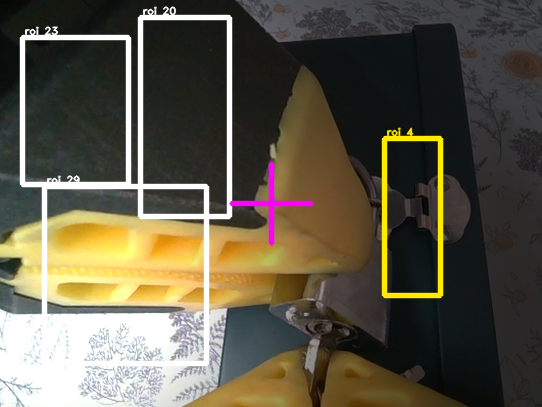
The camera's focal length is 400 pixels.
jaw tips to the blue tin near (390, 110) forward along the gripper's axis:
79 mm
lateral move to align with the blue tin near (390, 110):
right: 28 mm
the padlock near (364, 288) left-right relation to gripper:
right
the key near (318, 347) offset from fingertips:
right: 1 mm / up: 9 mm / back: 1 mm
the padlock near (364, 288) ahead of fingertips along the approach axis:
7 mm
